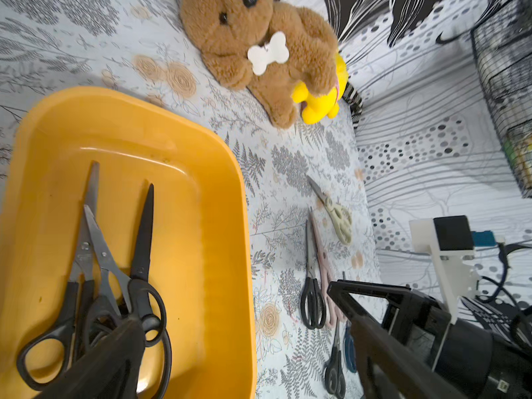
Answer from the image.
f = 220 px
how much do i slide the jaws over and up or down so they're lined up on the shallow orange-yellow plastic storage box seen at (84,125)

0.120 metres to the left; 0.059 metres up

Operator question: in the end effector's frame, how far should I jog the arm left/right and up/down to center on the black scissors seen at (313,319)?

0.116 metres to the right; 0.243 metres down

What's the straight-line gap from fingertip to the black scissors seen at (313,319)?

0.327 metres

